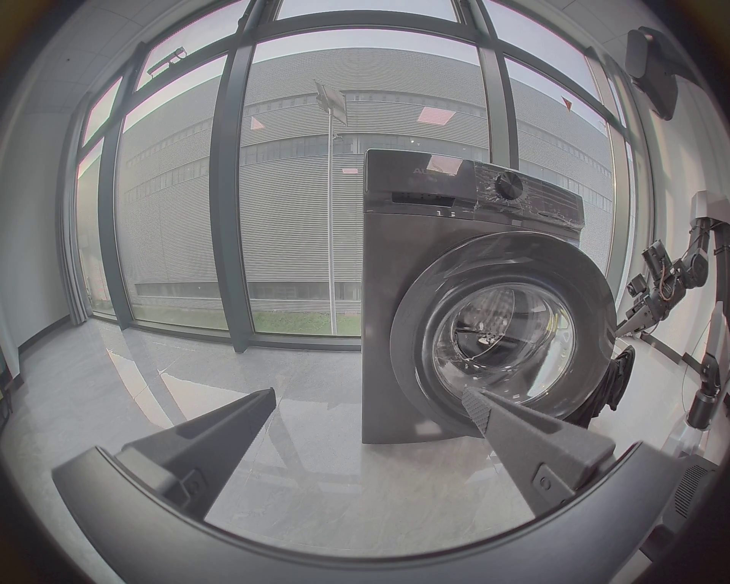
Is the machine at column 403, row 304 less than 20 inches away from where the picture was taken? Write 1 for yes and 0 for no.
1
Could you estimate how far point column 420, row 129 is from the camera?
32.3 inches.
Now determine: point column 504, row 180 or point column 334, row 335, which is farther from the camera?
Point column 334, row 335.
What's the depth of point column 308, row 154 in this frame?
34.2 inches.
Point column 334, row 341 is how far from point column 308, row 154?
41.1 inches.
Along the viewing direction, how far away is point column 493, row 170?
12.5 inches.
What's the distance to point column 440, row 164 from the camera position?
12.5 inches.
Where along the depth axis is point column 334, row 341, counting from the camera?
45.5 inches.
